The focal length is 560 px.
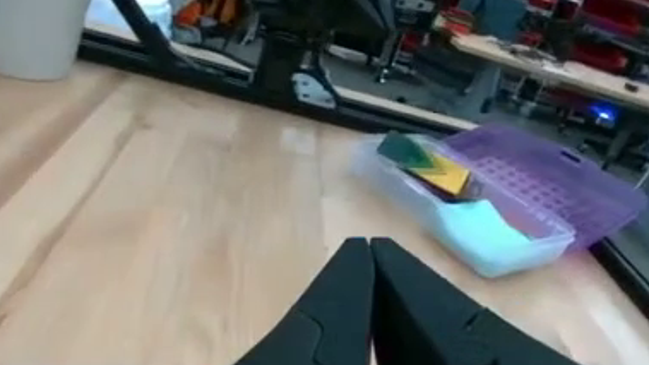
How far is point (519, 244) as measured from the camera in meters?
0.497

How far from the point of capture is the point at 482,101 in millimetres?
2928

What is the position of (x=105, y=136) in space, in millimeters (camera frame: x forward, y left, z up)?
(512, 205, 43)

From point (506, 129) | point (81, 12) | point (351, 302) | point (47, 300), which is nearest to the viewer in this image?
point (351, 302)

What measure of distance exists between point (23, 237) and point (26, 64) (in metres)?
0.284

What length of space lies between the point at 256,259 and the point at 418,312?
34.4cm

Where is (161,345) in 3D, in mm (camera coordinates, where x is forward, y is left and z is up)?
(311, 91, -91)

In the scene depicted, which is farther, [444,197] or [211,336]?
[444,197]

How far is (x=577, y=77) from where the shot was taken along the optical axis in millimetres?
2448

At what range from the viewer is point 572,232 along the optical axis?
526 mm

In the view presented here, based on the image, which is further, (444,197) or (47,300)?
(444,197)

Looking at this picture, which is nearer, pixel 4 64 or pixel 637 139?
pixel 4 64

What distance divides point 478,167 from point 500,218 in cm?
12.7

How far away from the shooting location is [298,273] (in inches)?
16.19

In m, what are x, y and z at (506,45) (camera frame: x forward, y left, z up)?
(2.664, -0.870, 0.658)

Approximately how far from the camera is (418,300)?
7.9cm

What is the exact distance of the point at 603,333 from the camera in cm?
46.2

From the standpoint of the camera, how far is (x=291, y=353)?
6.3cm

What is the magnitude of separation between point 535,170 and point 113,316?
0.548 meters

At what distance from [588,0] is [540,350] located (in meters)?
4.714

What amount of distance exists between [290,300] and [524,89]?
4.552 metres

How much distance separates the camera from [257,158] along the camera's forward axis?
22.42 inches

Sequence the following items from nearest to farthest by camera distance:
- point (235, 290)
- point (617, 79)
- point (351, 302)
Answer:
point (351, 302), point (235, 290), point (617, 79)
